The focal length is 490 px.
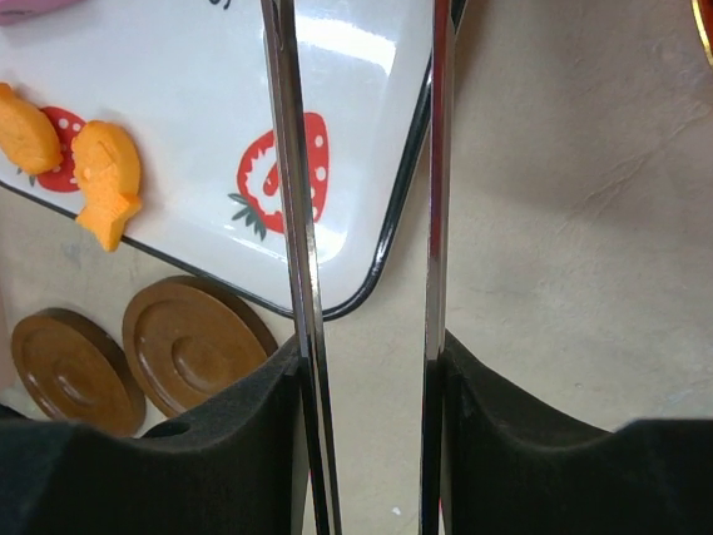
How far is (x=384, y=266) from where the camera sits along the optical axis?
21.0 centimetres

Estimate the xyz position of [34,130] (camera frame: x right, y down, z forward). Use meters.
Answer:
(-0.164, -0.070, 0.258)

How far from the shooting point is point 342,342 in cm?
25.5

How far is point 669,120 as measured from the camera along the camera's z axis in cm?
16.5

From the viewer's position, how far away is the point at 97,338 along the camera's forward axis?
321 millimetres

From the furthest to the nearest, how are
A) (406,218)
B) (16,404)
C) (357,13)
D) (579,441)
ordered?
(16,404), (406,218), (357,13), (579,441)

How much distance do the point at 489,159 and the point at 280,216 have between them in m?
0.100

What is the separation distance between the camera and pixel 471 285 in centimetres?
21.6

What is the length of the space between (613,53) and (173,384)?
0.286 m

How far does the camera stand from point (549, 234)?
19.5 cm

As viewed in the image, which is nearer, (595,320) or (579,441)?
(579,441)

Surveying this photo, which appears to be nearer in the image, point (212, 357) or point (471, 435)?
point (471, 435)

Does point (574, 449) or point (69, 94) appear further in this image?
point (69, 94)

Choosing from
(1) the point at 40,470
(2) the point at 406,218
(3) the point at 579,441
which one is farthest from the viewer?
(2) the point at 406,218

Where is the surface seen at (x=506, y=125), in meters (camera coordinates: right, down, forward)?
(0.057, -0.054, 0.187)

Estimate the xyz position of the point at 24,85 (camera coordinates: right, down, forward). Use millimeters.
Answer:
(-177, -97, 270)

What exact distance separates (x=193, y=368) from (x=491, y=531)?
0.866 feet

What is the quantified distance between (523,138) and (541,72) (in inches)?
0.94

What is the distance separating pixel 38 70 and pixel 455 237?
9.12 inches

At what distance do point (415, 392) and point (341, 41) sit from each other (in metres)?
0.166

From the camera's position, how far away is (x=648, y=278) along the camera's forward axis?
0.186 m

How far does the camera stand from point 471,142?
7.64 inches

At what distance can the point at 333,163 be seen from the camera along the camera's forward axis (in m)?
0.216
